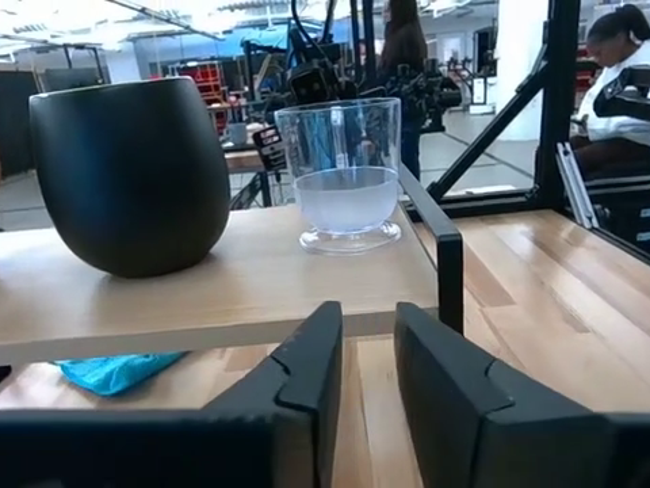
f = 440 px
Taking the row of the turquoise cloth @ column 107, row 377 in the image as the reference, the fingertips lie above it.
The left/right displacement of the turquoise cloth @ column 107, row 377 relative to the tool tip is 219 mm to the left.
